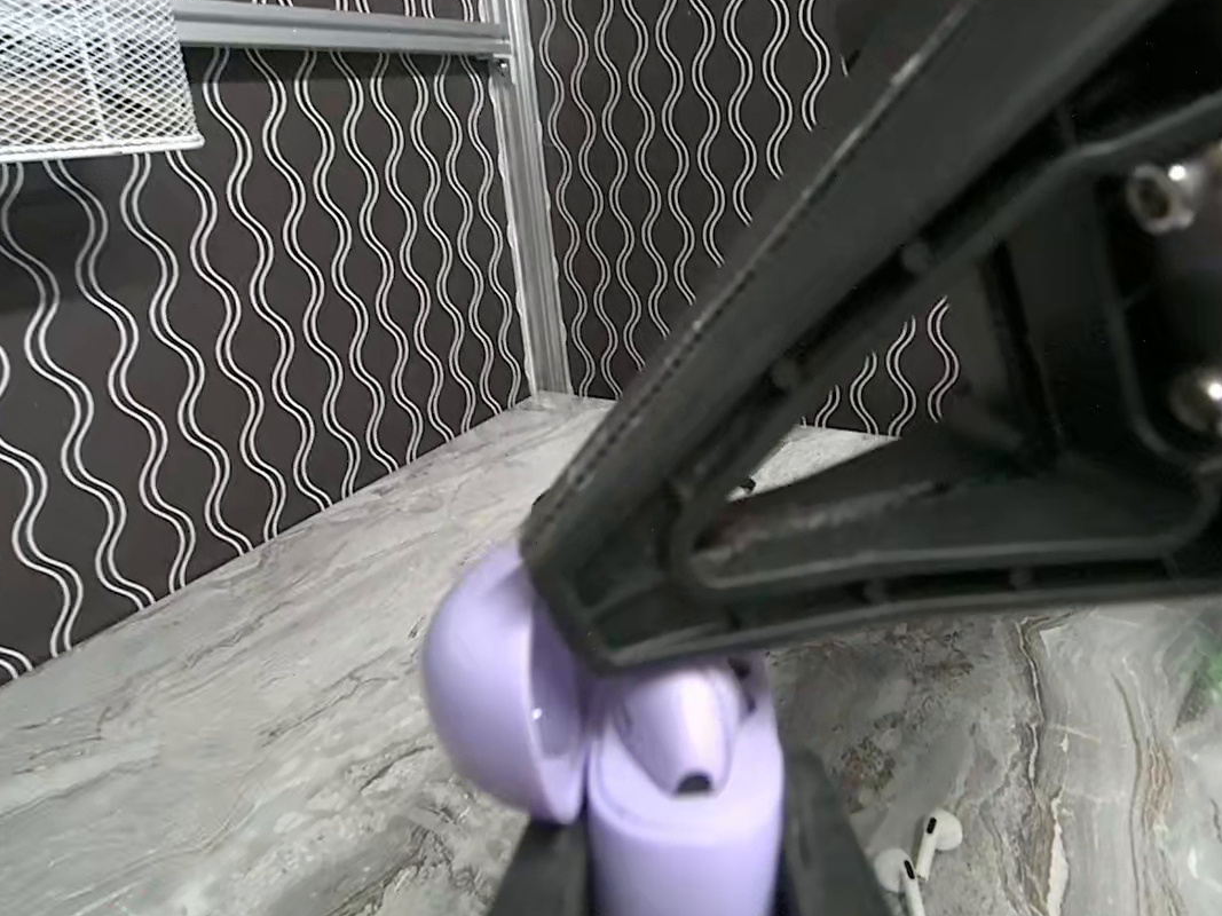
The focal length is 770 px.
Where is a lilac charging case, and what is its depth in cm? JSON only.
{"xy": [686, 884], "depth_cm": 7.2}
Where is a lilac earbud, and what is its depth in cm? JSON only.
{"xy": [682, 726], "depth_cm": 7.8}
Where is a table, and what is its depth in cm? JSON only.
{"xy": [93, 849], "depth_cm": 37.8}
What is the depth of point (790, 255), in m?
0.076
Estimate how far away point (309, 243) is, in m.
0.733
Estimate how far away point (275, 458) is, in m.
0.710
